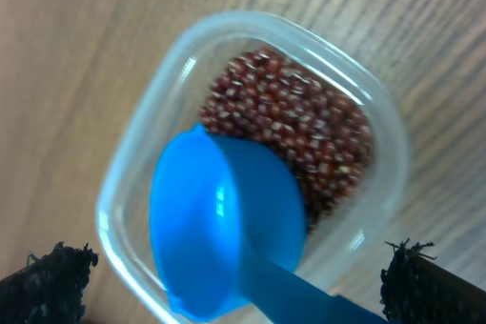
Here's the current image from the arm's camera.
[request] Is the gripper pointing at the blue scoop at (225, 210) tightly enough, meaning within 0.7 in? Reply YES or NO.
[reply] NO
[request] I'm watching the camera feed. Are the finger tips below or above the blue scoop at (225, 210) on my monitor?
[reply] below
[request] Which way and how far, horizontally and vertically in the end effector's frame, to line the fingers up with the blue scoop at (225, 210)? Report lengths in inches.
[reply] left: 0.4 in, down: 1.5 in
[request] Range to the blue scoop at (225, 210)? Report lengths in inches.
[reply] 7.2 in
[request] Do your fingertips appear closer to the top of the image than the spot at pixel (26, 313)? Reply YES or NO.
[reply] YES
